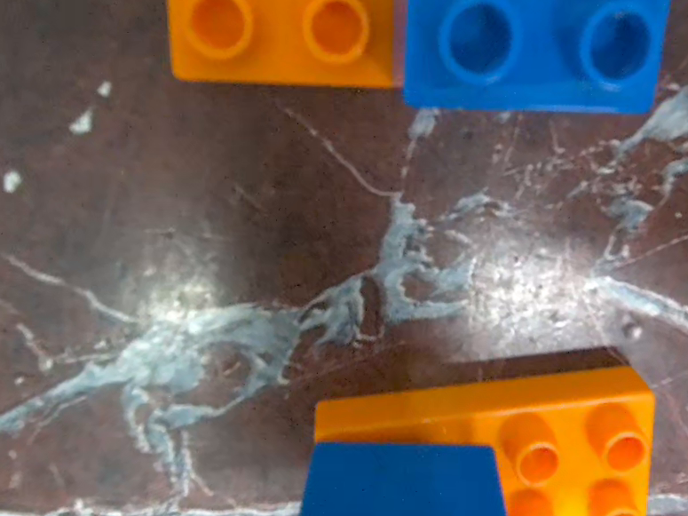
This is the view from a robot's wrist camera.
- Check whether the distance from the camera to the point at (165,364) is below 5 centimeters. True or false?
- False.
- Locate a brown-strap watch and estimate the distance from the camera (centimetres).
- This photo doesn't show any brown-strap watch.
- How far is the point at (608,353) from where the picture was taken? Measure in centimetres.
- Approx. 12 centimeters.
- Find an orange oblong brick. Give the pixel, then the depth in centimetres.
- (572,456), 11 centimeters
